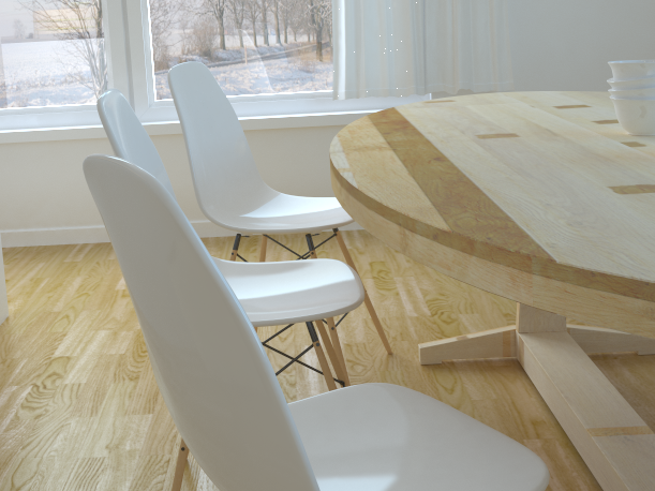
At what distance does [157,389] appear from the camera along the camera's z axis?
106 inches

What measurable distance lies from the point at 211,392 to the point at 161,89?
3.47 meters

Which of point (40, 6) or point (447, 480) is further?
point (40, 6)

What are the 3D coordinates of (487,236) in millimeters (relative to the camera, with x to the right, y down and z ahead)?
(214, -14, 1300)

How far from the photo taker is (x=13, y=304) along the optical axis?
3.49 meters

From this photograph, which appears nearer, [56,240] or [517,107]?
[517,107]

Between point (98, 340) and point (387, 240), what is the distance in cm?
180

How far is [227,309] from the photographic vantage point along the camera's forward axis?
3.01ft

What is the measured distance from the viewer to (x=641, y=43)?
4255 millimetres

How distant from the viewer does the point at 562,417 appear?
7.73 ft

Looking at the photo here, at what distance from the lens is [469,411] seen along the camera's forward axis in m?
2.50

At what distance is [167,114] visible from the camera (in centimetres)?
429

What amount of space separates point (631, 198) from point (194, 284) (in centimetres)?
82

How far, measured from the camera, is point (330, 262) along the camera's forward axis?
2131 mm

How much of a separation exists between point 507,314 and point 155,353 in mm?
2238

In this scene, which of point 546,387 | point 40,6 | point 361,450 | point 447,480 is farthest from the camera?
point 40,6

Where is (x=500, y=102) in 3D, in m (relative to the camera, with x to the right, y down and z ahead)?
(0.51, -0.42, 2.80)

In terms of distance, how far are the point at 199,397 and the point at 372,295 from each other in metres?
2.43

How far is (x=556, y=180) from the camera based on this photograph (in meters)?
1.65

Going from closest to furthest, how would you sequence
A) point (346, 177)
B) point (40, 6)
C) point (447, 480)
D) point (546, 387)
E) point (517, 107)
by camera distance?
point (447, 480), point (346, 177), point (546, 387), point (517, 107), point (40, 6)

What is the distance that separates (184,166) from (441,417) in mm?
3097

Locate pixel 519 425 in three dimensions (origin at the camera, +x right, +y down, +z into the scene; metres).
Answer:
(0.47, 0.43, 2.41)

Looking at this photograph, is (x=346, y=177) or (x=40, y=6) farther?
(x=40, y=6)
